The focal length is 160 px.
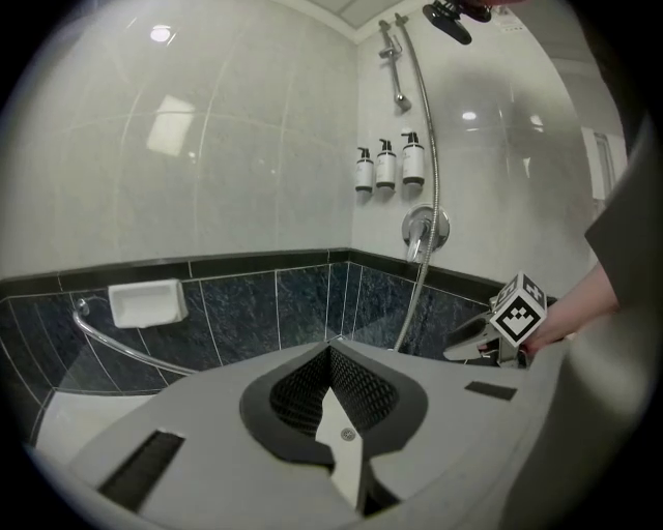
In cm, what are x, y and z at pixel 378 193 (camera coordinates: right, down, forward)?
(18.6, -25.7, 53.9)

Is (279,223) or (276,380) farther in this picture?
(279,223)

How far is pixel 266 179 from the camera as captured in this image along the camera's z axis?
419mm

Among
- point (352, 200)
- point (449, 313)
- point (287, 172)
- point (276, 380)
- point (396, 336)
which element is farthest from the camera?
point (352, 200)

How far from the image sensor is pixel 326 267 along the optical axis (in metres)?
0.633

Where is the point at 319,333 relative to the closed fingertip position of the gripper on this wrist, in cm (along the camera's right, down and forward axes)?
(-4.9, 28.1, 58.6)

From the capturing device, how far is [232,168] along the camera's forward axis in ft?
1.162

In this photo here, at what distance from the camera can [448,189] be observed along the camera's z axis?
35.1 cm

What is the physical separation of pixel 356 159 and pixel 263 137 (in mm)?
394

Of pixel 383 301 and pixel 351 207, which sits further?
pixel 351 207

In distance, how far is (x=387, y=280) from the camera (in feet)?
1.801

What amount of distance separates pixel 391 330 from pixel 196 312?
2.165 ft

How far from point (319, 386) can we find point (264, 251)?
0.440 m

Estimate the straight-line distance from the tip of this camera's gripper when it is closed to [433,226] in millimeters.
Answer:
405

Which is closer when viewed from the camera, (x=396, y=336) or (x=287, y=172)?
(x=287, y=172)

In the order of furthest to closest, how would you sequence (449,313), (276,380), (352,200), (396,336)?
1. (352,200)
2. (396,336)
3. (449,313)
4. (276,380)

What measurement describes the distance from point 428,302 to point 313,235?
0.446m

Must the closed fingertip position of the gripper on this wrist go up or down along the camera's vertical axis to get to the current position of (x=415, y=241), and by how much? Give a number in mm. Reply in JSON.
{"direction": "up", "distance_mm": 110}

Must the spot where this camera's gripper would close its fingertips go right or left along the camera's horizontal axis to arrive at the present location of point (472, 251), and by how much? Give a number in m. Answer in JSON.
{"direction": "right", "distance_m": 0.365}

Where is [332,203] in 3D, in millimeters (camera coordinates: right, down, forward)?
(14, -226, 577)

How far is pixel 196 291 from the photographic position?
1.192 feet

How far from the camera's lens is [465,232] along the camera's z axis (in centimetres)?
33.1

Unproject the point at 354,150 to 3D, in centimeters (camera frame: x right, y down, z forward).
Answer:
(11.3, -47.9, 58.4)

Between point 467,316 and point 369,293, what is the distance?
0.360 m

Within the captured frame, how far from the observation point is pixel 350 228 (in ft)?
2.179

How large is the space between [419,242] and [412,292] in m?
0.176

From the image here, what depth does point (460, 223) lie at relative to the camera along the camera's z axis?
0.339m
